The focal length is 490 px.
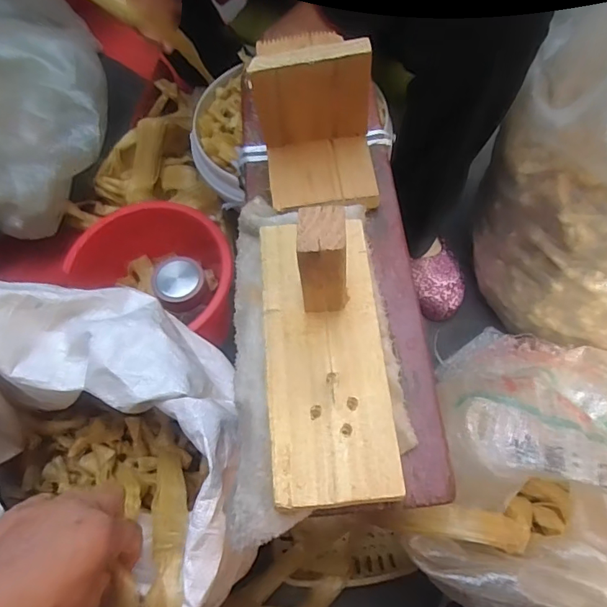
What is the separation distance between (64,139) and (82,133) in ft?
0.100

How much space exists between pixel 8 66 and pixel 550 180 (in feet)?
3.032

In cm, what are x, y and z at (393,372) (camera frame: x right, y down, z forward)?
(5.8, 4.4, 31.7)

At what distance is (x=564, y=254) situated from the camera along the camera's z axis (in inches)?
23.56

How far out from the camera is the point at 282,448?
0.278 metres

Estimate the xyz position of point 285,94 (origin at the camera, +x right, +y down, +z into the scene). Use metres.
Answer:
(-0.012, -0.147, 0.347)

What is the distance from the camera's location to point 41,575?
10.59 inches

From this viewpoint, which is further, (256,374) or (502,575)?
(502,575)

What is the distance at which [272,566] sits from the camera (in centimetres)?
59.0

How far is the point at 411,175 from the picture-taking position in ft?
2.199

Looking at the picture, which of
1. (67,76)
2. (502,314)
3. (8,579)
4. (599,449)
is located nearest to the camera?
(8,579)

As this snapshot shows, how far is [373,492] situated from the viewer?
264 millimetres

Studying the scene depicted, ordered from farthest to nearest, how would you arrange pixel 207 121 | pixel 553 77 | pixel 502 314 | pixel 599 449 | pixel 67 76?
pixel 67 76 → pixel 502 314 → pixel 207 121 → pixel 553 77 → pixel 599 449

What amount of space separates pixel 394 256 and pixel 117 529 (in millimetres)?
262

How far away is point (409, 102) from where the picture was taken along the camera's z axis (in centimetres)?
61.1

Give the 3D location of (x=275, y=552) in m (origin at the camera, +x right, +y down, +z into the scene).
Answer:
(-0.034, 0.302, 0.600)

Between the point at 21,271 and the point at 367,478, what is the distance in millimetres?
768

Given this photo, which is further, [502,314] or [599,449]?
[502,314]

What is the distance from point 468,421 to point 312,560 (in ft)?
1.059

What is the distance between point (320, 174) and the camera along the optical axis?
0.382 metres

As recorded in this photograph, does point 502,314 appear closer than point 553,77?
No

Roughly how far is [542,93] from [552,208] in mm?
144

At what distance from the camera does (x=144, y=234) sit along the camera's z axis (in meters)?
0.759
